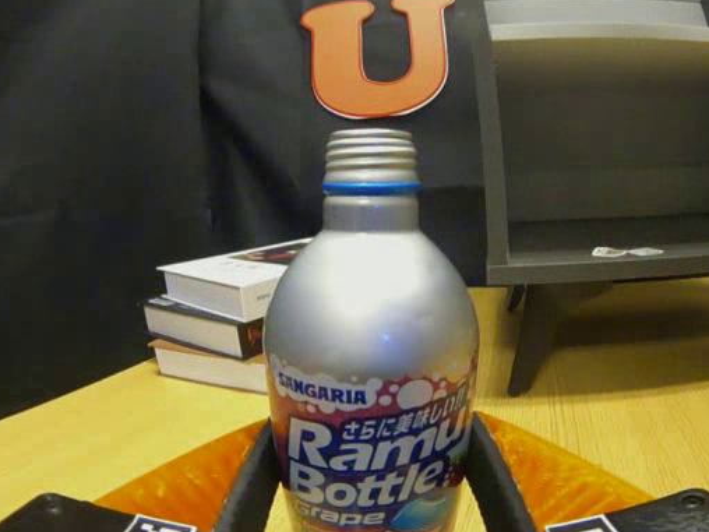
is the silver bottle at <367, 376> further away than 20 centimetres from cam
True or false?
false
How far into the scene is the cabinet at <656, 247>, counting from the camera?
29 centimetres
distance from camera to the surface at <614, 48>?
25 centimetres
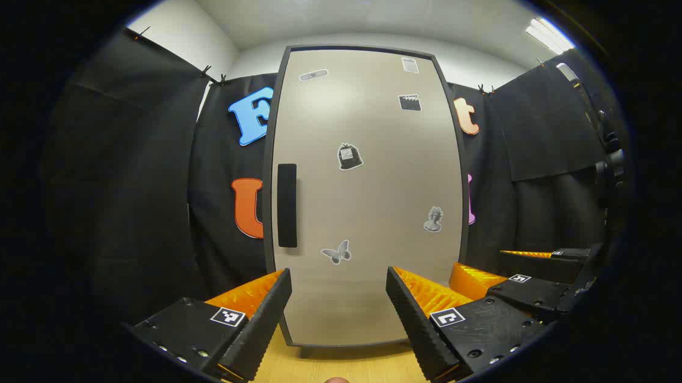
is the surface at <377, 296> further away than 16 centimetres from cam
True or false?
true
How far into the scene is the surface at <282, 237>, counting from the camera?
28 centimetres
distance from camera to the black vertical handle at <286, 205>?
29 centimetres
